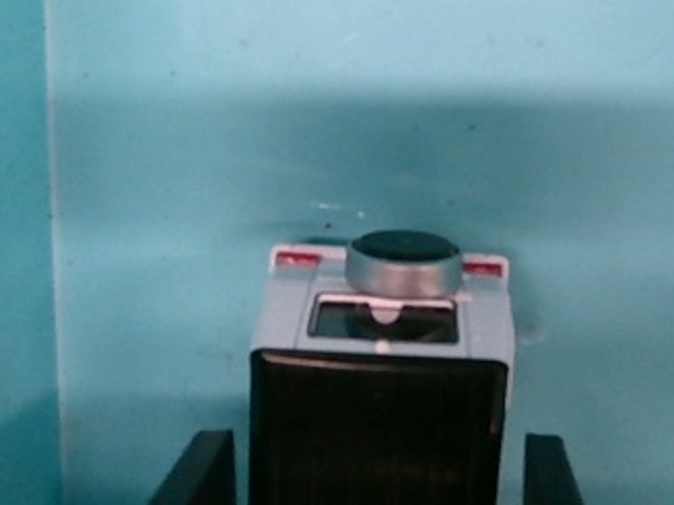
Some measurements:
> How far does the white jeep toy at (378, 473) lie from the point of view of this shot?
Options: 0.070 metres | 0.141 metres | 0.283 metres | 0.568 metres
0.141 metres
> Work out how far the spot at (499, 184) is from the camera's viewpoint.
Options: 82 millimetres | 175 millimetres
175 millimetres
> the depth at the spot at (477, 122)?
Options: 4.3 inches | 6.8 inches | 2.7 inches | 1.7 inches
6.8 inches
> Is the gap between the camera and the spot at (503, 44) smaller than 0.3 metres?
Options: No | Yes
Yes
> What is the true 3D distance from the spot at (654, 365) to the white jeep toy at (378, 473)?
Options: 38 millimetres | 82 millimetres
82 millimetres
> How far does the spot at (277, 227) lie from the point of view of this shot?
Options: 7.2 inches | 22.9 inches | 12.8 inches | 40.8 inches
7.2 inches
